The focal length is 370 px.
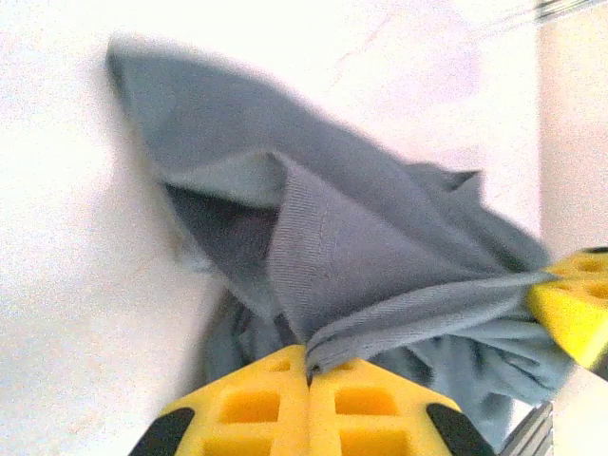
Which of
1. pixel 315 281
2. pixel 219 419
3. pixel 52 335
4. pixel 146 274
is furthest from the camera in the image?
pixel 146 274

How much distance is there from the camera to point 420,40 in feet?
1.076

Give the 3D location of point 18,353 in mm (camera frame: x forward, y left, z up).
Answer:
(119, 92, -41)

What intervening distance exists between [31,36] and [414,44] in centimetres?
28.7

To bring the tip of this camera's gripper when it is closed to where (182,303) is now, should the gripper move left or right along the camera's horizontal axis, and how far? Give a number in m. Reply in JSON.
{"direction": "left", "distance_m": 0.054}

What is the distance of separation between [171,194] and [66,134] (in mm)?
41

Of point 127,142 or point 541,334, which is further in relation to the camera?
point 541,334

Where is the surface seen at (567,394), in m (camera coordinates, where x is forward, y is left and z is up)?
(0.652, -0.464, -0.295)

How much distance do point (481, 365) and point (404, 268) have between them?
3.95 inches

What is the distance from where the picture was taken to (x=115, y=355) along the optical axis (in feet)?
0.461

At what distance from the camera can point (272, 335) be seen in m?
0.167

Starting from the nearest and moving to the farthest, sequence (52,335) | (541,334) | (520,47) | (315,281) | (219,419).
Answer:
(219,419), (315,281), (52,335), (541,334), (520,47)

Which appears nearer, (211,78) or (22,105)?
(22,105)

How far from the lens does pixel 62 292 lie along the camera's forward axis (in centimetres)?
12.9

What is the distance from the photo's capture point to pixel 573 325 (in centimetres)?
16.5

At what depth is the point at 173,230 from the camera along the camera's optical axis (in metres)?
0.159

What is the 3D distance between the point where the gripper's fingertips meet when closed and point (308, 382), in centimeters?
2.1

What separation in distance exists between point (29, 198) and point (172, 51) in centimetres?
8.3

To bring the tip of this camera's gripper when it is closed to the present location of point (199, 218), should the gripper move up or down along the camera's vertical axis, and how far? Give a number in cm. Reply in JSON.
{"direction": "up", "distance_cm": 3.8}

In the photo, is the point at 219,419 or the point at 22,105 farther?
the point at 22,105

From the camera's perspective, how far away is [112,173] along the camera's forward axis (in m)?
0.142

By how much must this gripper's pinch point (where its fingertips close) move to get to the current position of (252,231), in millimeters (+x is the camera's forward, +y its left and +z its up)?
(62, 23, 33)

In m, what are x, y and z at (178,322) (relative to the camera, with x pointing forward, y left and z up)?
(0.159, 0.054, -0.041)

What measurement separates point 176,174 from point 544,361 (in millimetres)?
182

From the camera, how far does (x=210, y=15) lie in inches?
6.87

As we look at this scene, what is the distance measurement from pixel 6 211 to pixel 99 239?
0.029 meters

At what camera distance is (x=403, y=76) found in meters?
0.304
